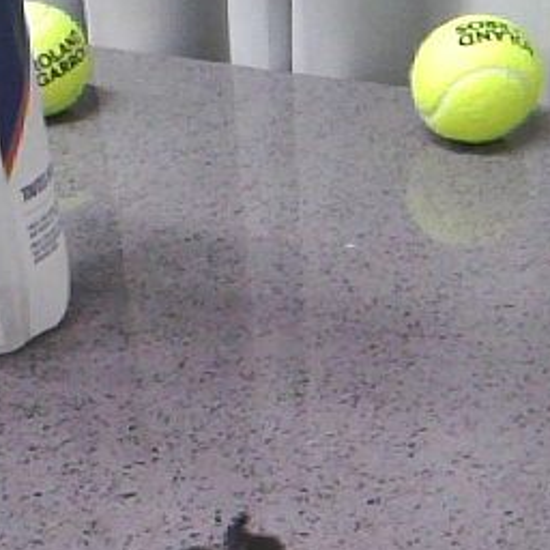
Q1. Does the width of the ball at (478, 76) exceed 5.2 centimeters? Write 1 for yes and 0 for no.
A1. 1

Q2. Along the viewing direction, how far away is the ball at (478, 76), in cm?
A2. Roughly 55.2 centimeters from the viewpoint.

